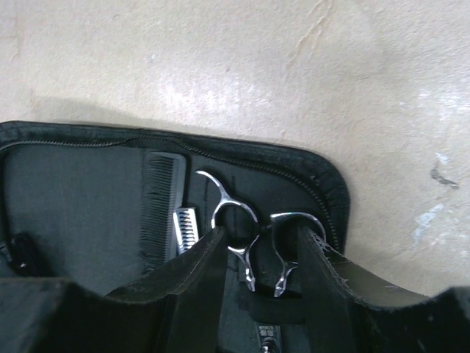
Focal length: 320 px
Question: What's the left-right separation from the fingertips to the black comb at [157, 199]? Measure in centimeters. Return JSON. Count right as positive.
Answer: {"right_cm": -5.4}

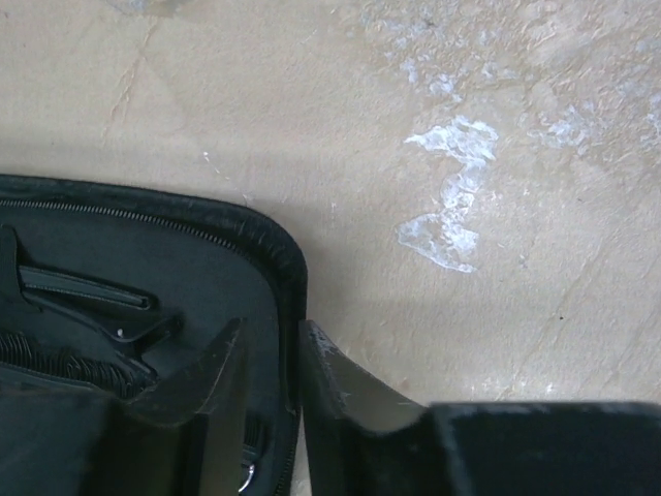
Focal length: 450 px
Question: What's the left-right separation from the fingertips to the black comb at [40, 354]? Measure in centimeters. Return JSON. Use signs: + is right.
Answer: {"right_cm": -11.0}

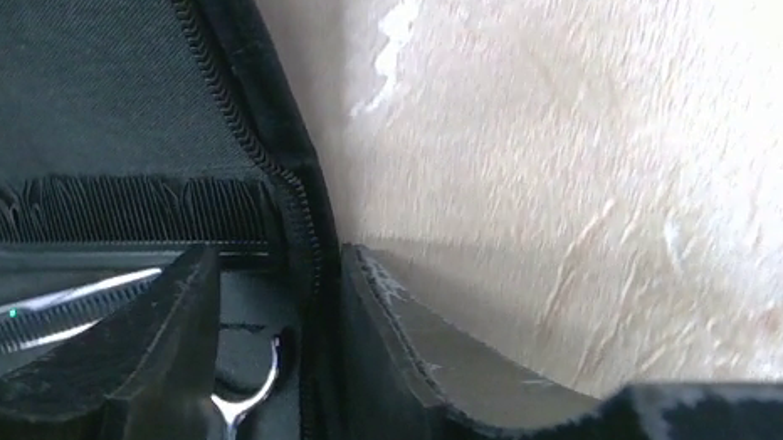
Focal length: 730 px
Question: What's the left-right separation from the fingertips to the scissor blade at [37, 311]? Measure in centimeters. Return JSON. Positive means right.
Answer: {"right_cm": -5.7}

